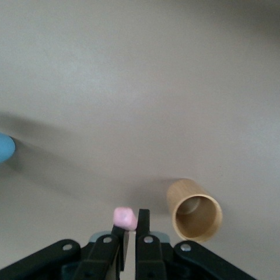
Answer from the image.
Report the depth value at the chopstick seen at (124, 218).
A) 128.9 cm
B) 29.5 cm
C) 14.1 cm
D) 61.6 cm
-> C) 14.1 cm
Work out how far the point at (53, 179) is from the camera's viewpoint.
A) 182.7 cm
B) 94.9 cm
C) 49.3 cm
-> C) 49.3 cm
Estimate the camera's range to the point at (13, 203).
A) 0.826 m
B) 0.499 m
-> B) 0.499 m
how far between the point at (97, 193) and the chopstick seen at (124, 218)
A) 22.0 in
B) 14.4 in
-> B) 14.4 in
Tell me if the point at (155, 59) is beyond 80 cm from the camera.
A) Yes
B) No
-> B) No
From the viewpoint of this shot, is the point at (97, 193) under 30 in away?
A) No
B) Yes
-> B) Yes
